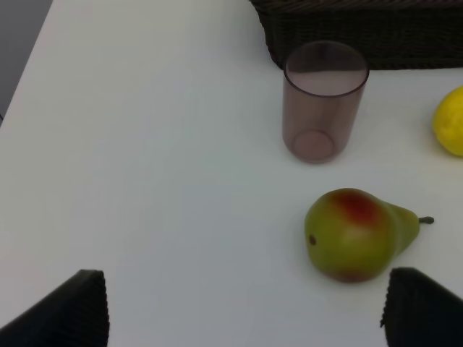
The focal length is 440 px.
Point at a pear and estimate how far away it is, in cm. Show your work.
Location: (354, 234)
Edge pixels: (306, 217), (396, 255)
Span in the image = sqrt((396 - 306)^2 + (255 - 217)^2) = 98 px
Physical span ≈ 7.1 cm
Depth = focal length * physical span / span in the image = 440 * 7.1 / 98 = 31.9 cm
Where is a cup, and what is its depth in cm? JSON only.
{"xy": [323, 100], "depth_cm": 34.9}
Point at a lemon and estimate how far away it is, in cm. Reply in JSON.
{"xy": [450, 120], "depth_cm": 39.8}
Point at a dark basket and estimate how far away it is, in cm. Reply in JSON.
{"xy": [376, 40], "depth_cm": 45.8}
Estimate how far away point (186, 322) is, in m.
0.348
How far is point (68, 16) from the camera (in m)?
0.556
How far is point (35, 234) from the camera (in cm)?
39.0
